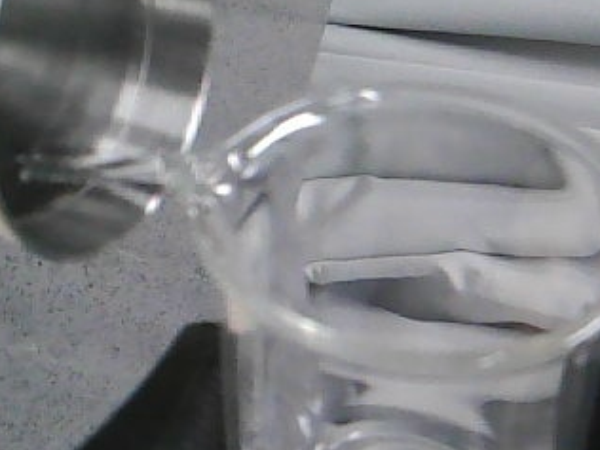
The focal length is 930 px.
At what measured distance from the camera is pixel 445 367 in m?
0.083

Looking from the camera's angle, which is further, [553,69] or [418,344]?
[553,69]

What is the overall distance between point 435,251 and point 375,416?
0.053 meters

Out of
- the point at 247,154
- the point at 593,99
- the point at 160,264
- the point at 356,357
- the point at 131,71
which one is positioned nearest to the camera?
the point at 356,357

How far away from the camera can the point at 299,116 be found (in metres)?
0.111

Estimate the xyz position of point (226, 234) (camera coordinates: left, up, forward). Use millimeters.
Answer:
(8, -1, 100)

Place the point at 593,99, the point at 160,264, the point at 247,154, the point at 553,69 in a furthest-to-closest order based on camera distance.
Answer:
the point at 553,69, the point at 593,99, the point at 160,264, the point at 247,154

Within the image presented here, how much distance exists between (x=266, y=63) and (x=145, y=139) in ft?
1.485

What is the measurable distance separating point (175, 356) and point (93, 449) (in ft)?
0.063

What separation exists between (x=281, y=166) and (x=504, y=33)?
55.8 centimetres

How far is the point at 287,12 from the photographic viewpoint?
589 millimetres

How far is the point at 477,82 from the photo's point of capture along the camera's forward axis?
0.614 meters

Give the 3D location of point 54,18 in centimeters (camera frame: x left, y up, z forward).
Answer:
(3.1, 2.6, 12.0)

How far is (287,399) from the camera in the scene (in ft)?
0.331

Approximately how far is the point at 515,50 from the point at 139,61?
0.548 meters

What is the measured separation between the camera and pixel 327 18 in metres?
0.658

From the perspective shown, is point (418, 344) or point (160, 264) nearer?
point (418, 344)

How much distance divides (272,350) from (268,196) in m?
0.023

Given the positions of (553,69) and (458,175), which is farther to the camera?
(553,69)

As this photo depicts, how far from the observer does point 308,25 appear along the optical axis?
24.63 inches

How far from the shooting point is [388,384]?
93 millimetres

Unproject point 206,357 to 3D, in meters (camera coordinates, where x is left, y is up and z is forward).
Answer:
(0.010, -0.015, 0.108)

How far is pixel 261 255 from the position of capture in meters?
0.117
